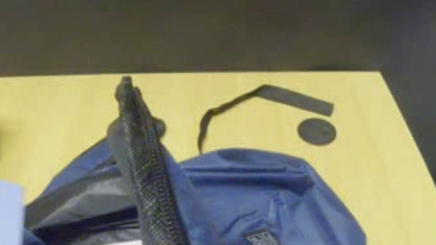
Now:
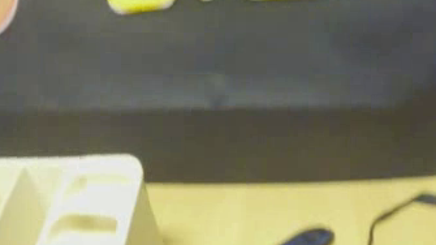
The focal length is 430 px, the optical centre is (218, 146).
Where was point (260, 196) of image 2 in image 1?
[94, 86]
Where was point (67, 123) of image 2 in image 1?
out of view
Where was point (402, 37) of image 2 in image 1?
out of view
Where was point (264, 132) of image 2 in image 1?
[95, 19]
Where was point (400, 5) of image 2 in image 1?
out of view
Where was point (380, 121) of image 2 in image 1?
[214, 8]
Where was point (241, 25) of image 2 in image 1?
out of view
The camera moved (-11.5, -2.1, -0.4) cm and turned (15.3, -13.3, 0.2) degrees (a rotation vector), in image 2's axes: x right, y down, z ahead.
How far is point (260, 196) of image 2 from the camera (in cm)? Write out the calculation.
Same point in image 1: (94, 86)
Lens distortion: too large to triangulate
Estimated depth ~ 72.0 cm
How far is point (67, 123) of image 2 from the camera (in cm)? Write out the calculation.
Same point in image 1: out of view, so can't triangulate
Estimated depth ~ 76.7 cm
